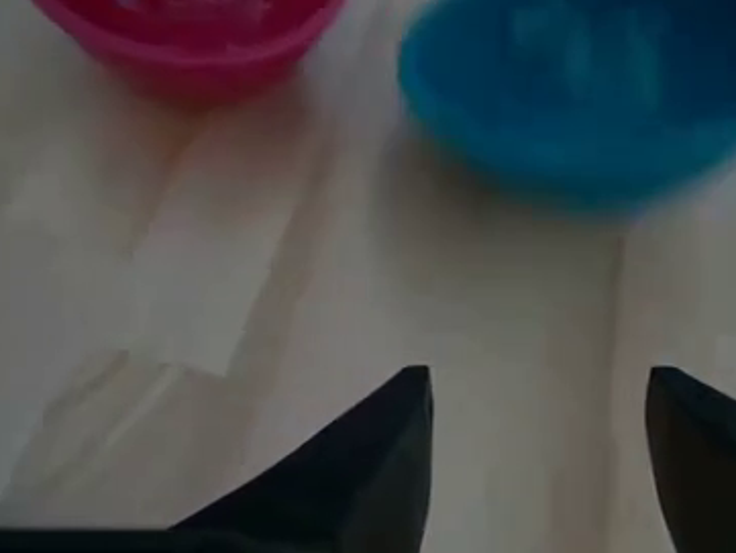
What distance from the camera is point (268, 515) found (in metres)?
0.062

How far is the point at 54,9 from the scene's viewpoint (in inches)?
9.15

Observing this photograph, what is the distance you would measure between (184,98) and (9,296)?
9.4cm

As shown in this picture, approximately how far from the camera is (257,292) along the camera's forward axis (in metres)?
0.248

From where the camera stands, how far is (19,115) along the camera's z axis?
0.272 meters

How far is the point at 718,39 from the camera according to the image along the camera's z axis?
0.233 m

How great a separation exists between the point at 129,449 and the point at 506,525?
12.2 centimetres

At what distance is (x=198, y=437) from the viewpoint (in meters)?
0.220

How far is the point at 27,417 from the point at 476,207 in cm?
17.7

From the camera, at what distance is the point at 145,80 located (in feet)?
0.826

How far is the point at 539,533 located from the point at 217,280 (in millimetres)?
143

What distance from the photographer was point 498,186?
28.6 centimetres

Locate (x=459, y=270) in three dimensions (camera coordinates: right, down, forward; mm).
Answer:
(37, -2, 263)

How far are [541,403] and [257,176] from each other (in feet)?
0.465

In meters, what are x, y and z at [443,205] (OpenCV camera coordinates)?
(0.032, -0.030, 0.278)

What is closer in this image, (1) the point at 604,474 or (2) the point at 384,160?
(1) the point at 604,474

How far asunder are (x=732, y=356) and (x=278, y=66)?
0.217 metres

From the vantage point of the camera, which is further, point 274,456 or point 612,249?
point 612,249

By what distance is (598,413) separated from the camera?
0.783ft

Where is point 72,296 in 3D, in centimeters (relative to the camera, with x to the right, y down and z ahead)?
(-9.8, 0.7, 23.9)

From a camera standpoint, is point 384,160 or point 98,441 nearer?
point 98,441
